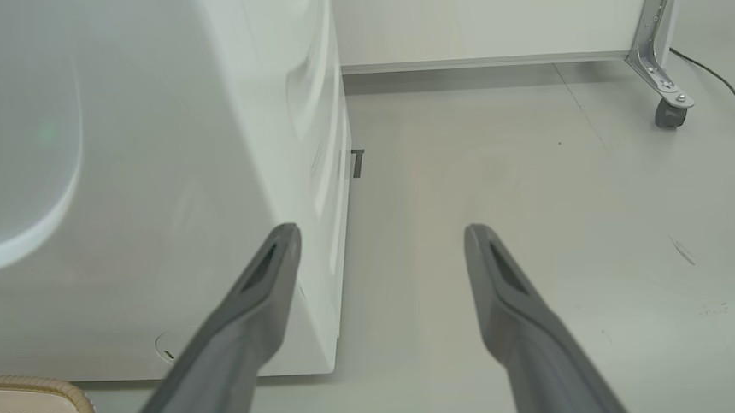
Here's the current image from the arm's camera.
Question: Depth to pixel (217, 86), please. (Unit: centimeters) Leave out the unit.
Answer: 21.2

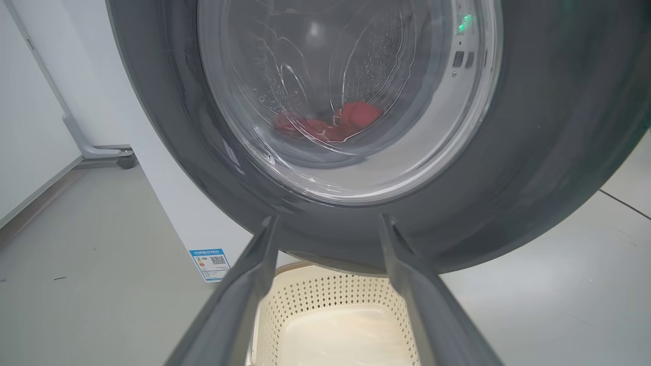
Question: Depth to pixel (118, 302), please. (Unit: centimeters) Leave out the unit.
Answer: 42.7

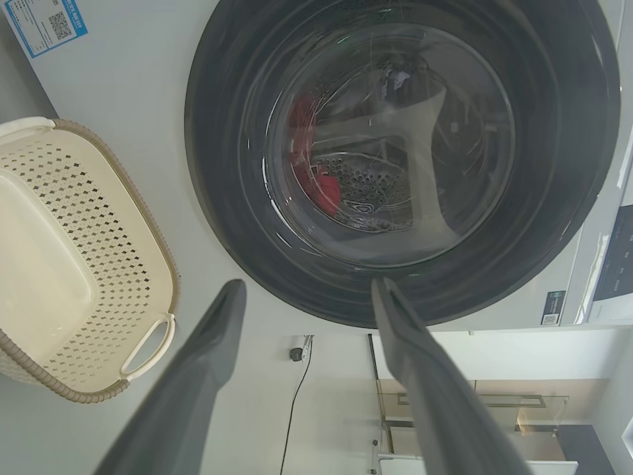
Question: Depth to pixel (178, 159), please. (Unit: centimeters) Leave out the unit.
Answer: 39.4

